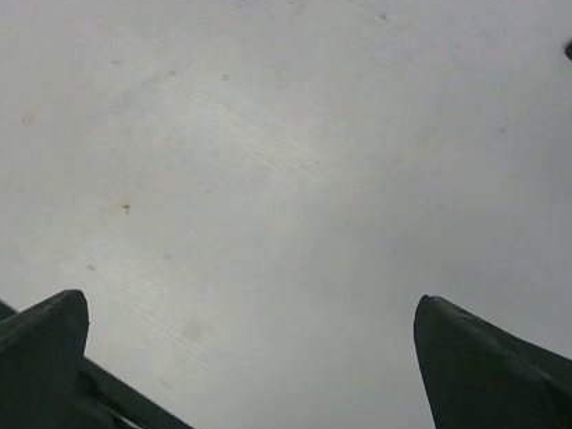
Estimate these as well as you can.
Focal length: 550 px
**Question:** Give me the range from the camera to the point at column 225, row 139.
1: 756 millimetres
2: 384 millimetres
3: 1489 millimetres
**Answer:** 2

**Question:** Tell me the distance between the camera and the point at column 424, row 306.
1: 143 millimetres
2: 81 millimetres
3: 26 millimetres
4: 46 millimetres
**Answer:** 1

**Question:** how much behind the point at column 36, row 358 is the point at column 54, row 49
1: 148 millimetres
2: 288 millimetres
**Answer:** 2

